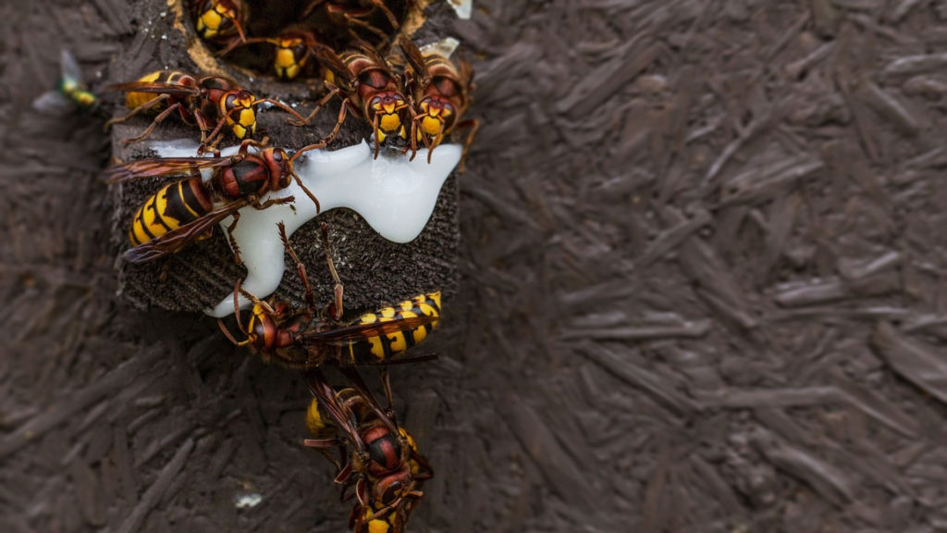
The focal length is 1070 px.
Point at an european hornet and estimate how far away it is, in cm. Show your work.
Position in the image: (327, 328)
Edge pixels: (218, 321), (436, 328)
Apparent size = sqrt((436 - 218)^2 + (328 - 321)^2) = 218 px
Physical size ≈ 2.4 cm
Depth = focal length * physical size / apparent size = 1070 * 2.4 / 218 = 11.8 cm
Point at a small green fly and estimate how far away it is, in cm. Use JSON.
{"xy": [67, 91], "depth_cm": 13.5}
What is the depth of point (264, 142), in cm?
11.6
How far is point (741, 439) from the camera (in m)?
0.142
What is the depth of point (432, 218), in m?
0.122
